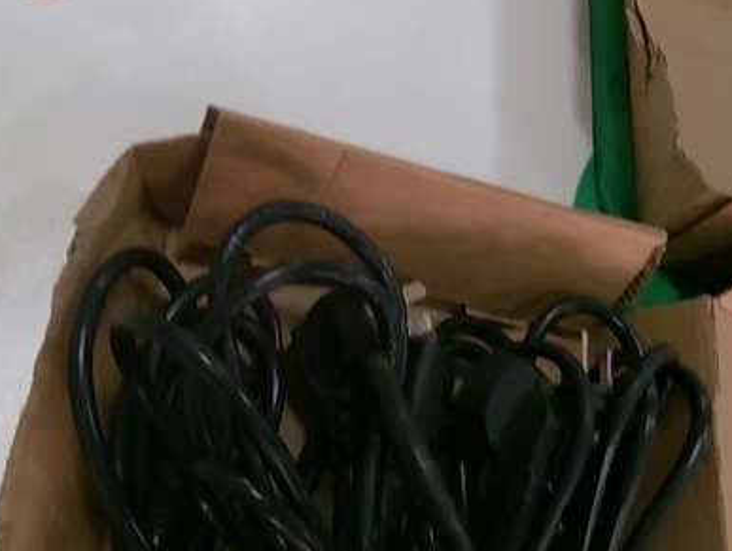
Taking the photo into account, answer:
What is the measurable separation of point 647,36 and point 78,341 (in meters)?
0.274

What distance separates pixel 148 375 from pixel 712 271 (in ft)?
0.836

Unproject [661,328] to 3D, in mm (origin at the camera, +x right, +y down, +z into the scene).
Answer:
(116, 21, 304)

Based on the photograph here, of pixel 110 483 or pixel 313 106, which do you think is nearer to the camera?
pixel 110 483

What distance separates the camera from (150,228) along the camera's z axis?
10.08 inches

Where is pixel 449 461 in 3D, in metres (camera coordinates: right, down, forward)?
(0.026, 0.059, 0.238)

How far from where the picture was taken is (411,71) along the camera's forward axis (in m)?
0.346

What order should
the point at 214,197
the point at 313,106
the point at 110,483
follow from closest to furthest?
the point at 110,483
the point at 214,197
the point at 313,106

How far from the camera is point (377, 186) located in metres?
0.252

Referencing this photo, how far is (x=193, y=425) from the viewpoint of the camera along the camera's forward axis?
19.0cm

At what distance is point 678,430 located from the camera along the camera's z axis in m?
0.270

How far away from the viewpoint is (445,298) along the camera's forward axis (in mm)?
291

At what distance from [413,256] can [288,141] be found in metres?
0.067

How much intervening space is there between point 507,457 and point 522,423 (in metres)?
0.013

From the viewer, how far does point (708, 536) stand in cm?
25.6

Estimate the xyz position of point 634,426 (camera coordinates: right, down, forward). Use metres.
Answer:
(0.090, 0.051, 0.258)

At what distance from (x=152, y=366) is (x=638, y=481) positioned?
0.160m

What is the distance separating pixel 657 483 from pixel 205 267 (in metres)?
0.176

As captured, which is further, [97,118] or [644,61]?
[644,61]

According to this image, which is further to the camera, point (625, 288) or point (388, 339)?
point (625, 288)

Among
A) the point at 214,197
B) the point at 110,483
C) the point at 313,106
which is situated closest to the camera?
the point at 110,483

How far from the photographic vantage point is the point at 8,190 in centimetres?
25.7

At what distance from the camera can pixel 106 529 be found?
217mm
